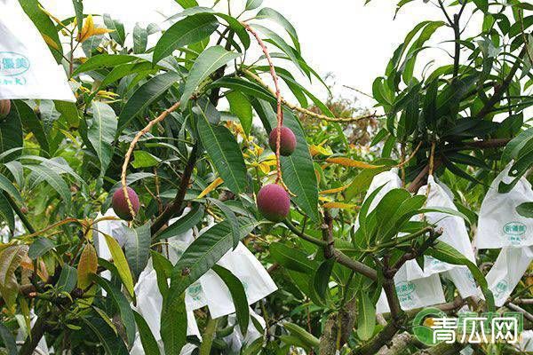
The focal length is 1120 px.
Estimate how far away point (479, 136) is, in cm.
331.2
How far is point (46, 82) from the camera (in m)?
2.411
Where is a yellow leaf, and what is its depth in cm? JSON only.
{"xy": [352, 163], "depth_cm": 275.3}
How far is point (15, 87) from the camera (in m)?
2.371
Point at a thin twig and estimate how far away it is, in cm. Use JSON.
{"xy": [276, 97], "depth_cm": 224.9}
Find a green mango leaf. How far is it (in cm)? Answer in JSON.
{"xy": [223, 153], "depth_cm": 245.9}
